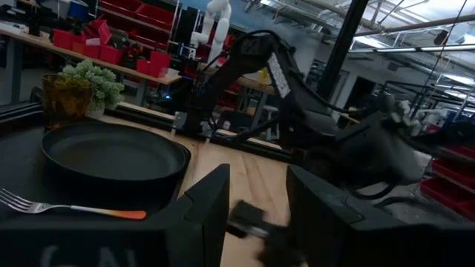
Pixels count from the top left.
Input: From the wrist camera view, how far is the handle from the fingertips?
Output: About 30.3 cm straight-line.
